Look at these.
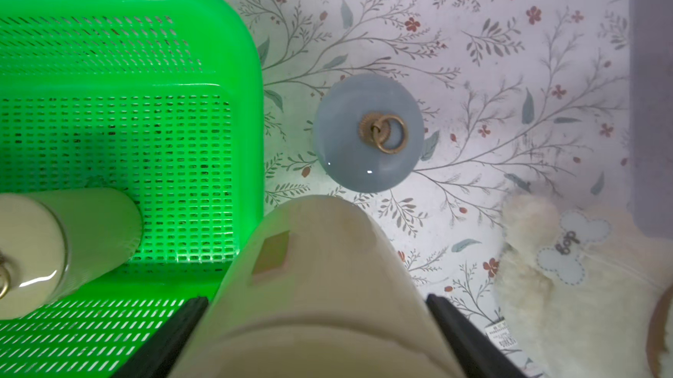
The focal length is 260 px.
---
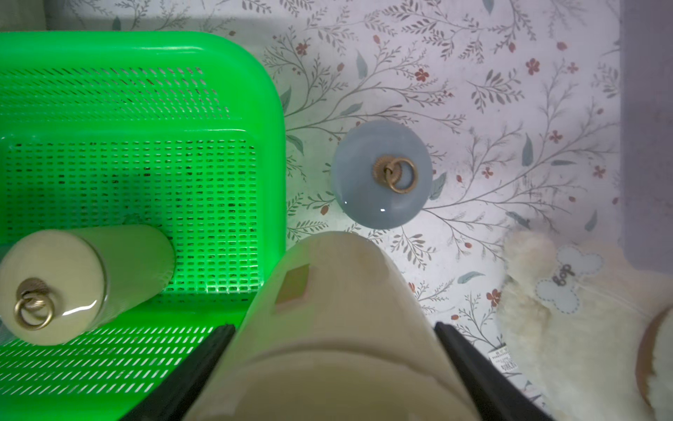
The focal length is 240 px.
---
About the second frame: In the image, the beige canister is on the left.
